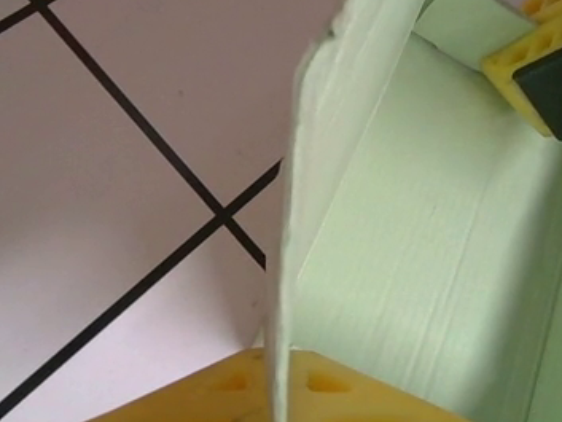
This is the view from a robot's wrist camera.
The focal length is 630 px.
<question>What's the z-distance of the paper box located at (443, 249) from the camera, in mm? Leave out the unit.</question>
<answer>240</answer>
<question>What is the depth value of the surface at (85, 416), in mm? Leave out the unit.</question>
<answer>193</answer>
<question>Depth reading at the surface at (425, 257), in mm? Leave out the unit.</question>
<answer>237</answer>
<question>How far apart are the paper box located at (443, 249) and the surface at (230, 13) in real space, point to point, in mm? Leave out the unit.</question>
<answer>121</answer>
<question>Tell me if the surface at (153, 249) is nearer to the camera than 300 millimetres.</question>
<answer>yes</answer>
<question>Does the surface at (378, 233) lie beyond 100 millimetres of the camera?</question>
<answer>yes</answer>
